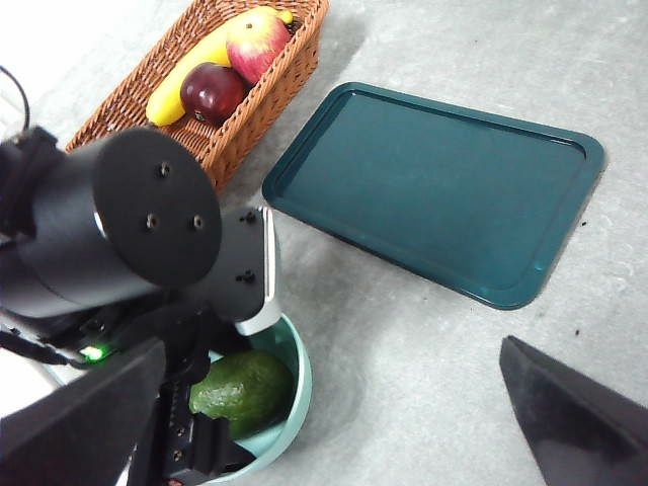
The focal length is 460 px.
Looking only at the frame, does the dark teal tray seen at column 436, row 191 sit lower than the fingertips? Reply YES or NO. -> NO.
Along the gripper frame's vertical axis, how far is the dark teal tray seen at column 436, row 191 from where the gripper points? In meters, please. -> 0.029 m down.
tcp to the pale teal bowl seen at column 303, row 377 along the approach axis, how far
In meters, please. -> 0.127 m.
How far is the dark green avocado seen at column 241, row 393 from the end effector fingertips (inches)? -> 7.7 in.
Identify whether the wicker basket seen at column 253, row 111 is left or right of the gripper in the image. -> Left.
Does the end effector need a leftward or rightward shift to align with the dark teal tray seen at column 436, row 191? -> Right.
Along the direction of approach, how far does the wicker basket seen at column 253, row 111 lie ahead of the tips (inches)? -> 14.4 in.
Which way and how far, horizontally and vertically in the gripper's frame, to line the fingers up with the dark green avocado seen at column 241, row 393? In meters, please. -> 0.059 m left, 0.127 m down.
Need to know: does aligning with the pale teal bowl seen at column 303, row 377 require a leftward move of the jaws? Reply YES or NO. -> YES.
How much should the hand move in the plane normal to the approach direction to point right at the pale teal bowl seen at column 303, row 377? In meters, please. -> 0.018 m left, 0.107 m down.
